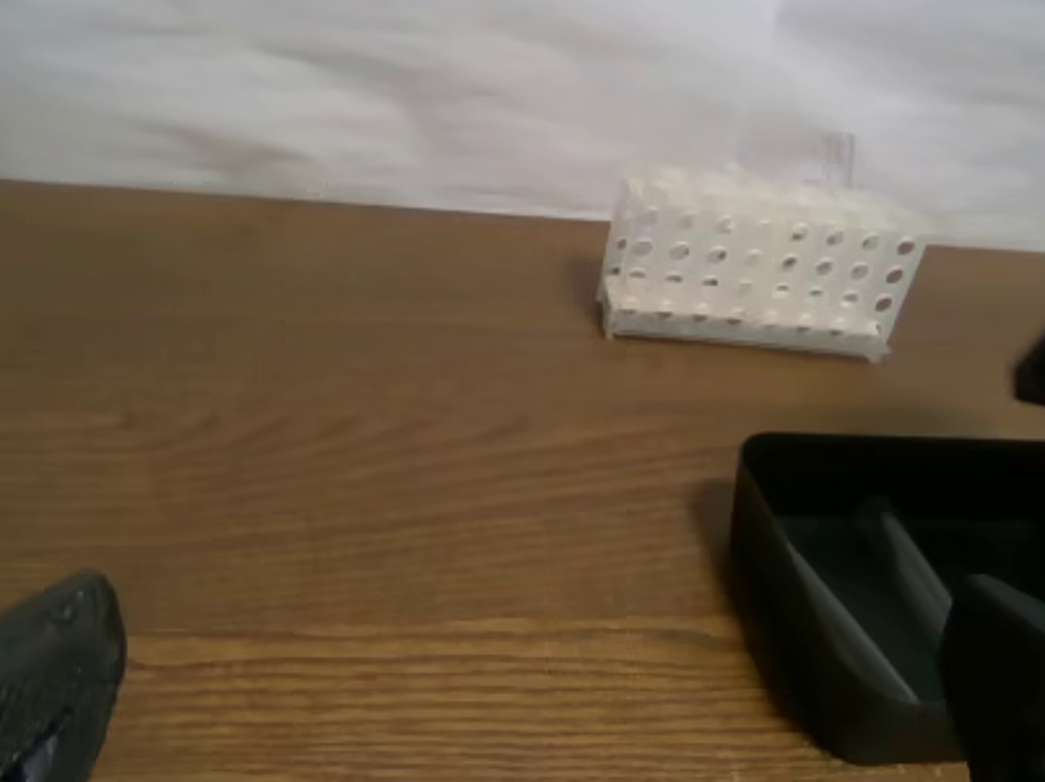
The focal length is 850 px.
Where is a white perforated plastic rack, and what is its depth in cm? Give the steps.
Position in the image: (760, 263)
Edges: (608, 247), (910, 277)
Apparent size = sqrt((910 - 608)^2 + (277 - 247)^2) = 303 px
Physical size: about 18.3 cm
Distance = focal length * physical size / apparent size = 850 * 18.3 / 303 = 51.3 cm
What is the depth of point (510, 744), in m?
0.276
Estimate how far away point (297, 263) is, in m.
0.541
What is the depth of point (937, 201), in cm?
69.6
